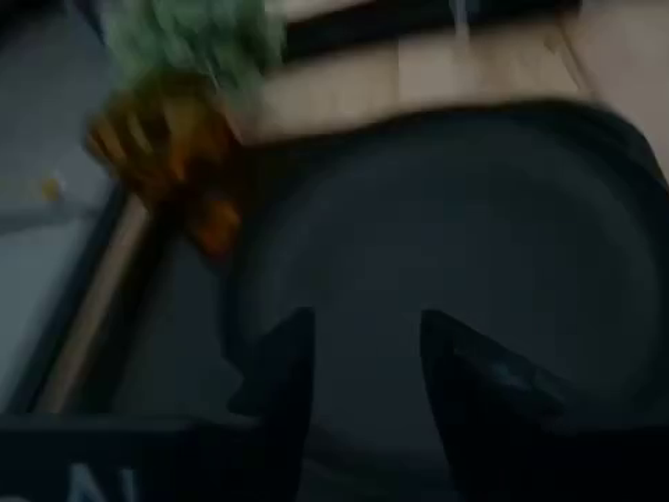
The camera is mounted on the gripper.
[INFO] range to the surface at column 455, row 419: 84 millimeters.
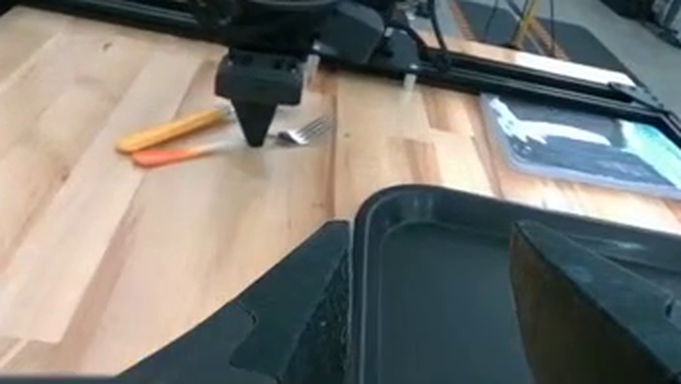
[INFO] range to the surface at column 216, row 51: 652 millimeters.
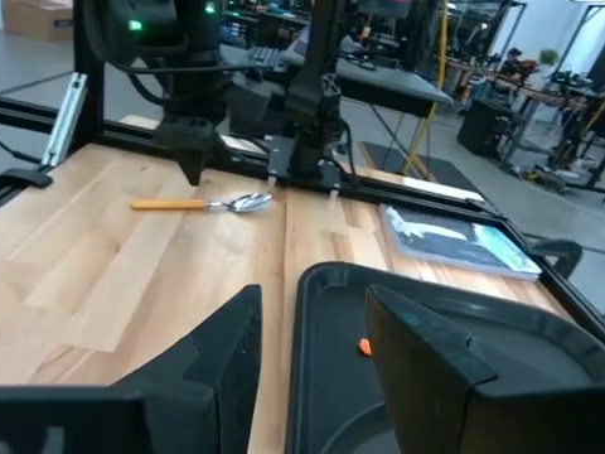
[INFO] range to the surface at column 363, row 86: 1099 millimeters.
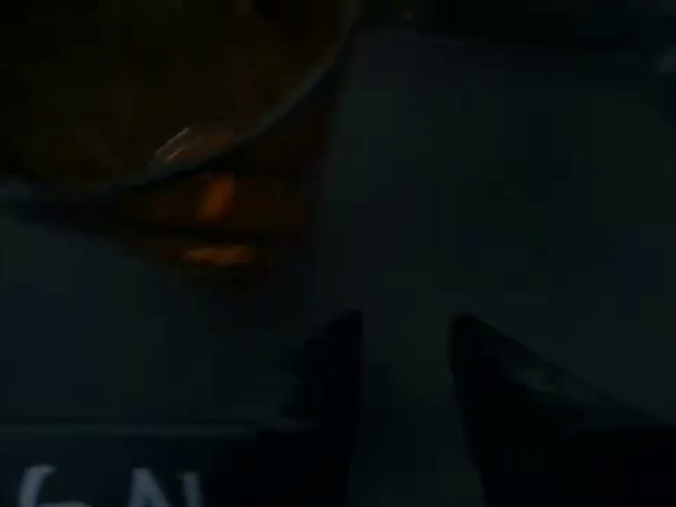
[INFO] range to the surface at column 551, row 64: 197 millimeters.
